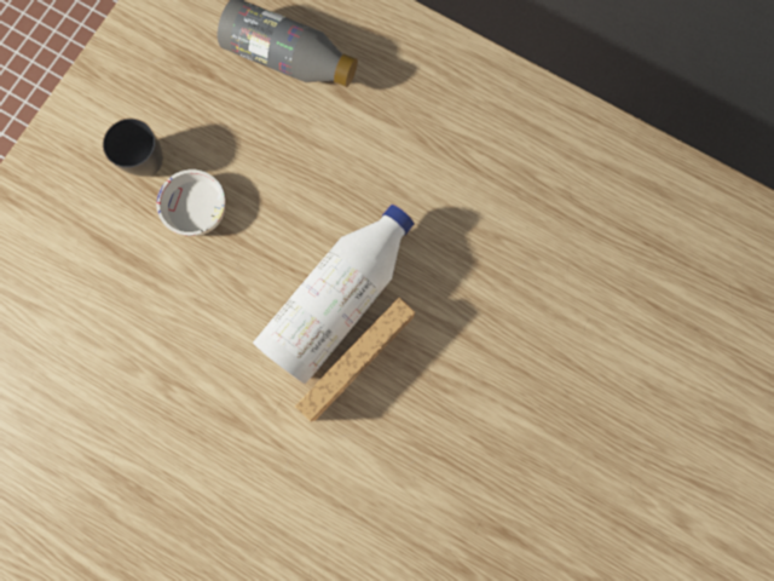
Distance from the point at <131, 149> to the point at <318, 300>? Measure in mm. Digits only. 263
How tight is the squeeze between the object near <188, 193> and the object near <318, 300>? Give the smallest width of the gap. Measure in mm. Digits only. 108
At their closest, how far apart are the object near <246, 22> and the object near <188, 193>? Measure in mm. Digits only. 126
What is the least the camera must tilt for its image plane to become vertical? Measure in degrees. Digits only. 80
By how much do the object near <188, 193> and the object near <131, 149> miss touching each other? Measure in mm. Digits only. 18
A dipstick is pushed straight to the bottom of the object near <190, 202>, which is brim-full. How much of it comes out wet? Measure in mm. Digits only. 16
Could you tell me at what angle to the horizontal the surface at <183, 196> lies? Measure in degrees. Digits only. 0
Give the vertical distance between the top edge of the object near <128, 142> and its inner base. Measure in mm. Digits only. 40
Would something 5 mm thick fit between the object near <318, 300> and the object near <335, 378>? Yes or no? yes
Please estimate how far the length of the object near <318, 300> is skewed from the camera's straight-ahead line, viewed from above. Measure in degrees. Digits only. 38
